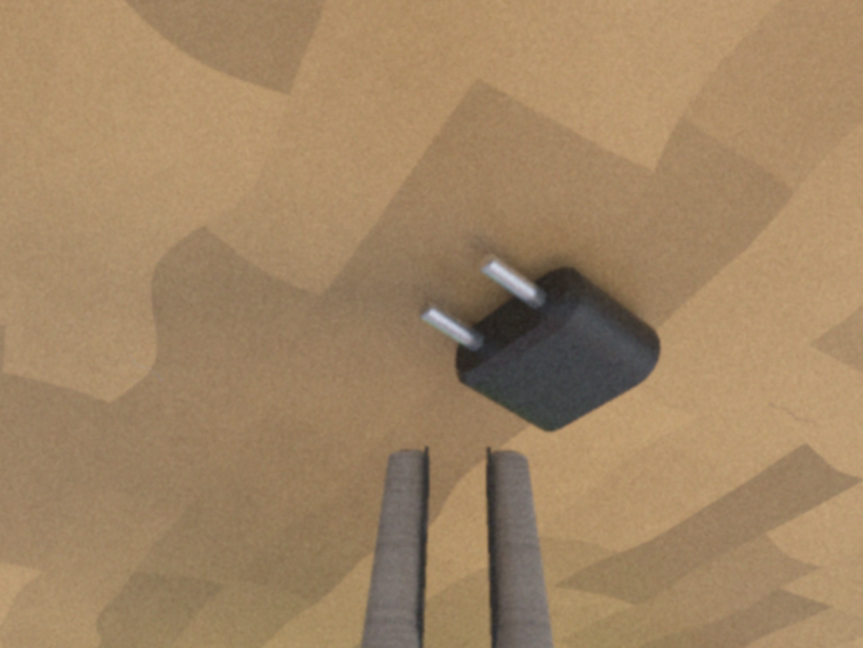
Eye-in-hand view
Should the end effector go left or right so it's aligned with the charger?
Right.
What distance lies between the point at x=441, y=572 and the tips of the gripper?
Approximately 15.3 cm.
How far does the point at x=55, y=551 sit from the gripper fingertips?
Approximately 20.0 cm.
How much more forward travel do the fingers need to be level with the charger?
Approximately 2.8 cm.
